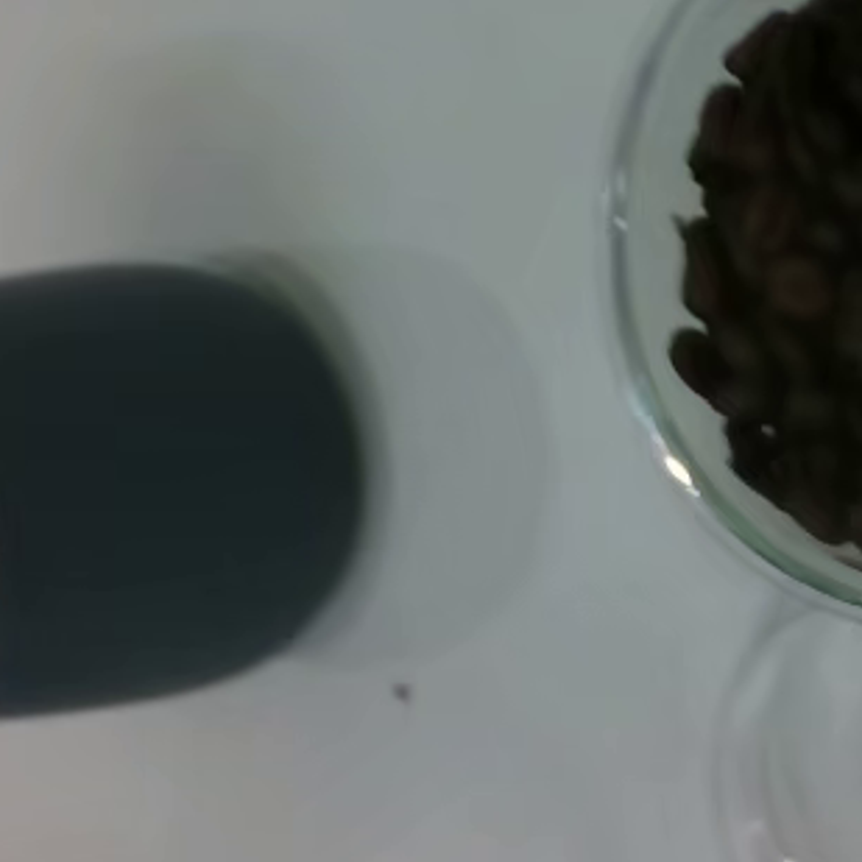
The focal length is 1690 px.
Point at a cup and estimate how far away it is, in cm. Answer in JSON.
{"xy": [76, 481], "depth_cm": 30.9}
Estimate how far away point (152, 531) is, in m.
0.320
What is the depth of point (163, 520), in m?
0.322
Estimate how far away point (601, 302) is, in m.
0.318
